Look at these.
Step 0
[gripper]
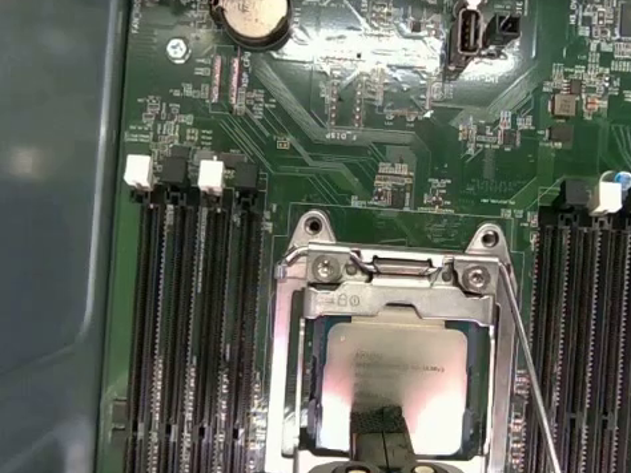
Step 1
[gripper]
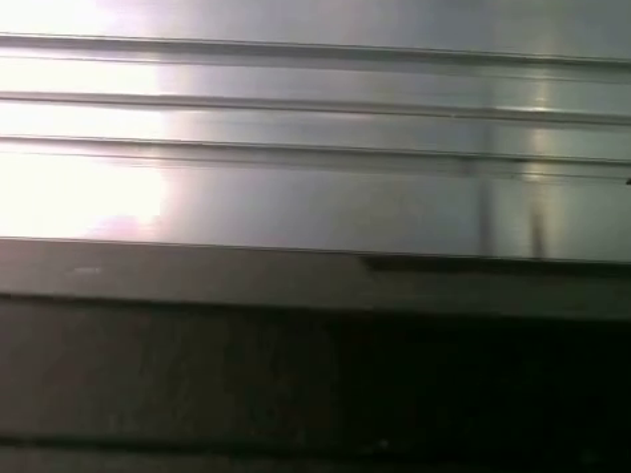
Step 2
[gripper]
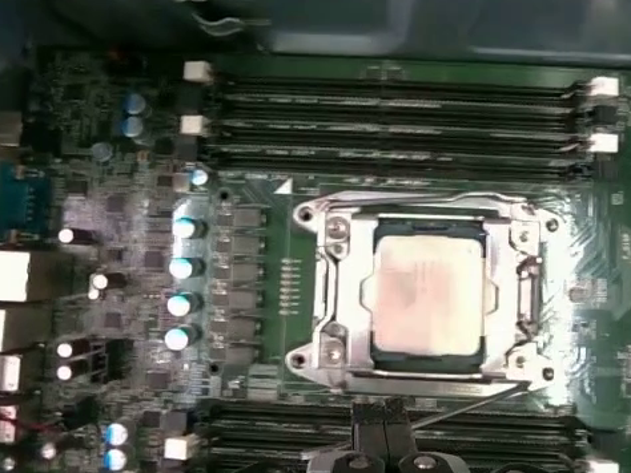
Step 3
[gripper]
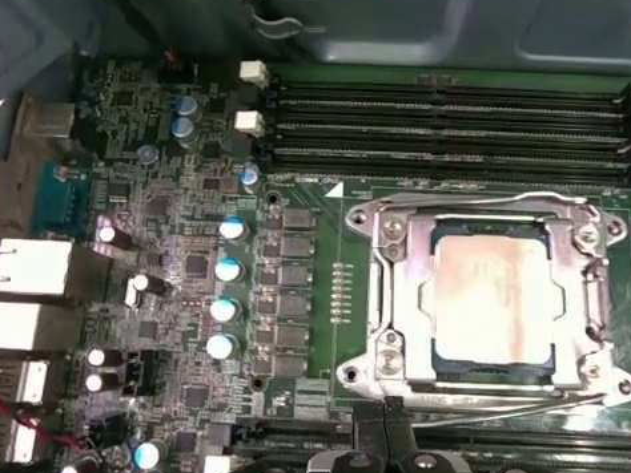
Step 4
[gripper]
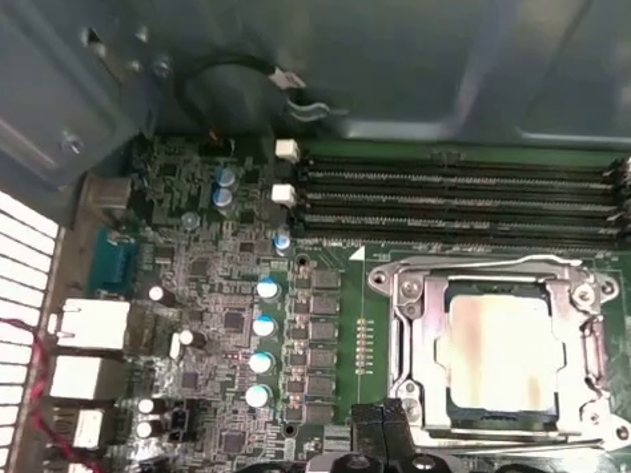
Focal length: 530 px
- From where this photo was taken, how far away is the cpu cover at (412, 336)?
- 20.6 centimetres.
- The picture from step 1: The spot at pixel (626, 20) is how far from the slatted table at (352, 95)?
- 11.5 centimetres.
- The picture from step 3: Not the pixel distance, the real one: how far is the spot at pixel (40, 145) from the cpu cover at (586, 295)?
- 19.7 centimetres.
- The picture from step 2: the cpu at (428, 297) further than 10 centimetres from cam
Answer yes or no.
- Yes.
